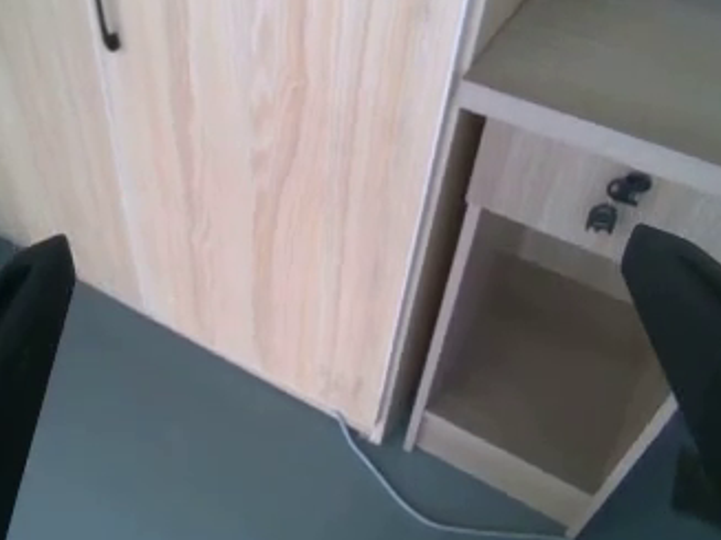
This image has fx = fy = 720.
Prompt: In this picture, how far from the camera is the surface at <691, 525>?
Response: 40.0in

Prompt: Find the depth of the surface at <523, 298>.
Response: 43.7in

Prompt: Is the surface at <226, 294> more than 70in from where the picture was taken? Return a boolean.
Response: false

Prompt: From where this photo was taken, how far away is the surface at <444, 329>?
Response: 33.5in

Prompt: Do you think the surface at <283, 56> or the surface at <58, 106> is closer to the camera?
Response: the surface at <283, 56>

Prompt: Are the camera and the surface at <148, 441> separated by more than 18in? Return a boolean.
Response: true

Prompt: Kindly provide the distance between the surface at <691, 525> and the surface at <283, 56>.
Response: 32.1in

